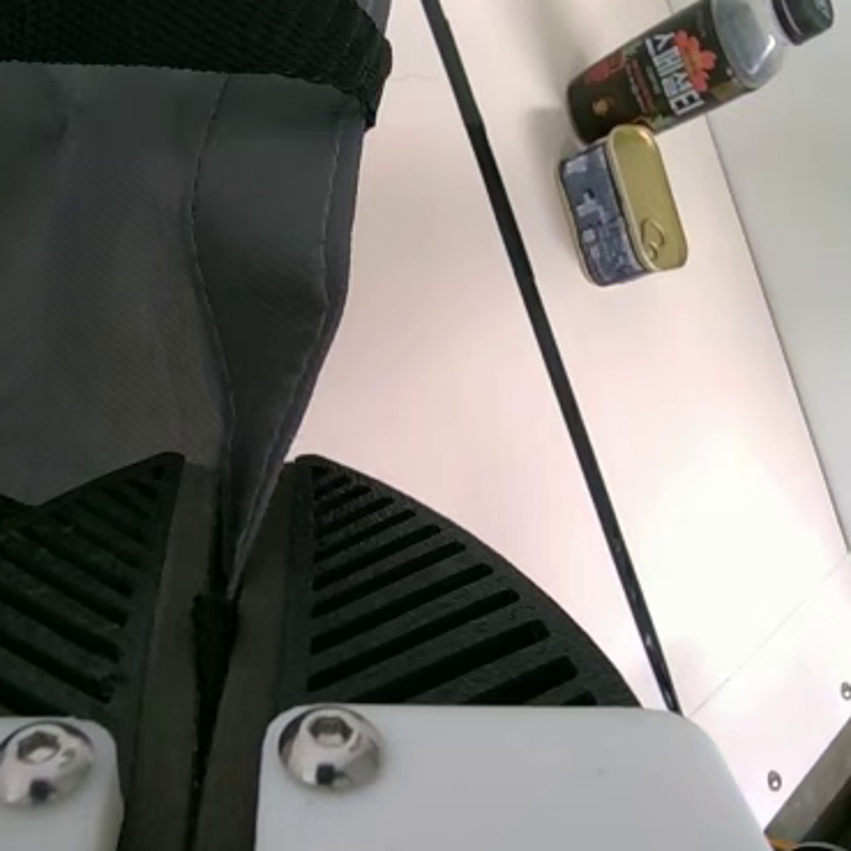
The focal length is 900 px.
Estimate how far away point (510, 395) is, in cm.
54.9
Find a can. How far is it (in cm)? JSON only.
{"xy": [612, 183], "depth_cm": 58.2}
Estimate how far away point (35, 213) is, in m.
0.281
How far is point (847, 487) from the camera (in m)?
0.765
